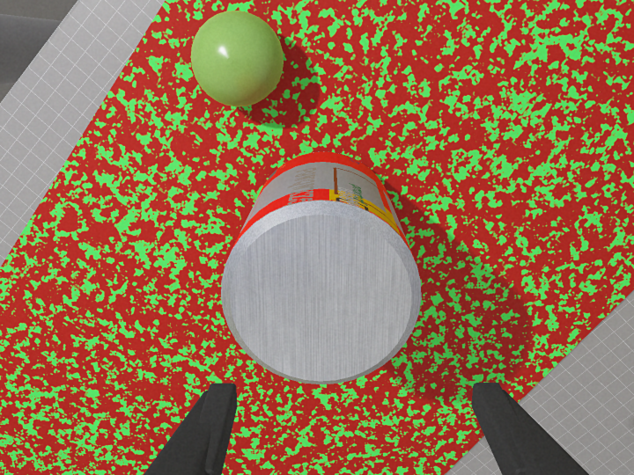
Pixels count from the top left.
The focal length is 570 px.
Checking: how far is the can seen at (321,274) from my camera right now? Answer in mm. 203 millimetres
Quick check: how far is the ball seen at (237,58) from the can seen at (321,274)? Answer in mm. 106 millimetres
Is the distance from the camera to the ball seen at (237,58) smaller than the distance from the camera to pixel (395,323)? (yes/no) No
